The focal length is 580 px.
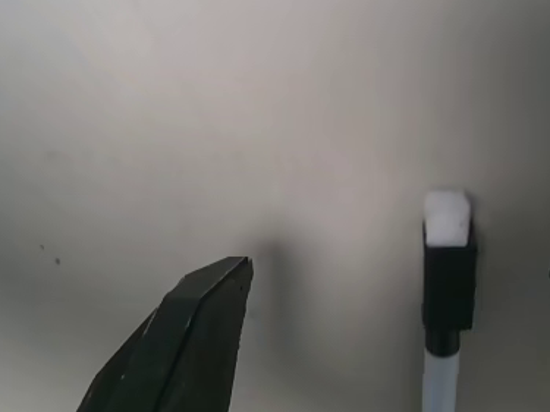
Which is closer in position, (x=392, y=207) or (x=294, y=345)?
(x=392, y=207)

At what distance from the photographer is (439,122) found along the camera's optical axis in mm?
106

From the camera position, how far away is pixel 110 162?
125 mm

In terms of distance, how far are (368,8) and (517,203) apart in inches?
1.88

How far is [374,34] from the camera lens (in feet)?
0.33

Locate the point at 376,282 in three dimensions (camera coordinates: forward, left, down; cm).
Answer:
(12.7, -2.3, 1.7)

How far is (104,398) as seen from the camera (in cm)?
8.4

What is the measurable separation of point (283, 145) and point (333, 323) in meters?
0.05

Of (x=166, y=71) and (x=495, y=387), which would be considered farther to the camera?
(x=495, y=387)

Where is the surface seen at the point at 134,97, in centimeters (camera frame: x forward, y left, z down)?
(11.7, 2.7, -2.1)

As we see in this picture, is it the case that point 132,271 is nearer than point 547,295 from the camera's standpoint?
No

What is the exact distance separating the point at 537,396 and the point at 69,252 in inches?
4.70

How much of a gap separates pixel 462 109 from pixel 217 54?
0.05 meters

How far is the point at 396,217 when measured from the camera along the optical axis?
11.8cm

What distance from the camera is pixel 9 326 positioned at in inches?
6.25

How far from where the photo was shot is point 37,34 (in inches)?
4.50

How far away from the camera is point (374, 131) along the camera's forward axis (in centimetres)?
10.9
